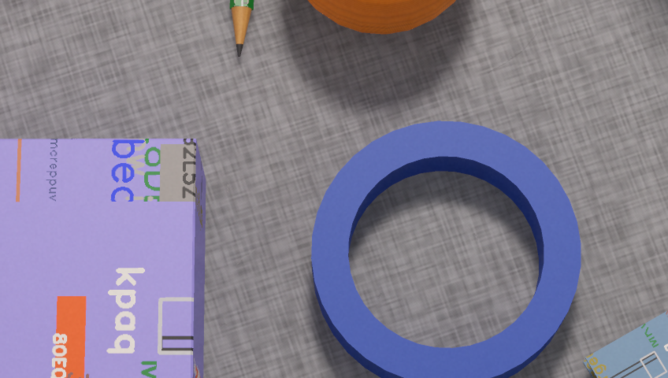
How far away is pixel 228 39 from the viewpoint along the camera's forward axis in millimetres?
927

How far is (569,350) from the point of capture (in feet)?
2.943

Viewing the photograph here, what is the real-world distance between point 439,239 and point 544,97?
2.88 inches

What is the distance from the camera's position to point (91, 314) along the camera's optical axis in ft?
2.734

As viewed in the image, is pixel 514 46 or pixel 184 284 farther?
pixel 514 46

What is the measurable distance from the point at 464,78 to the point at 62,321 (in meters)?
0.200

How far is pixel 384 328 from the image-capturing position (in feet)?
2.870

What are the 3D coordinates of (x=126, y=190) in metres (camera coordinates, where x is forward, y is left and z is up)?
(0.844, 0.077, -0.001)

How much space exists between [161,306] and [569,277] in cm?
16.1

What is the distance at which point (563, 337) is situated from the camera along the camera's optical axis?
89.8cm

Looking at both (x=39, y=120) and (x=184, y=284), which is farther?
(x=39, y=120)

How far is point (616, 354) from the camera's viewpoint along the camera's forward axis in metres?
0.886

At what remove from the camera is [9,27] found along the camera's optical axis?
92.9cm

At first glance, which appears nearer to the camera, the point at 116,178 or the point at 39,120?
the point at 116,178

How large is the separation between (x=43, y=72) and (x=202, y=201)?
93 mm

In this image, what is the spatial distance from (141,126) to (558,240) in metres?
0.175

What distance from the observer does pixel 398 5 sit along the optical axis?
87.6 cm

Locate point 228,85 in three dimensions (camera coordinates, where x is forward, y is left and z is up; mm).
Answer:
(923, 43, 42)

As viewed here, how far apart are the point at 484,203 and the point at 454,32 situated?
7.2cm

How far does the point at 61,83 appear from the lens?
0.923 meters

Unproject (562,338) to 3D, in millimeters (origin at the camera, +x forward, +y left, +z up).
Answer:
(898, -90, -59)
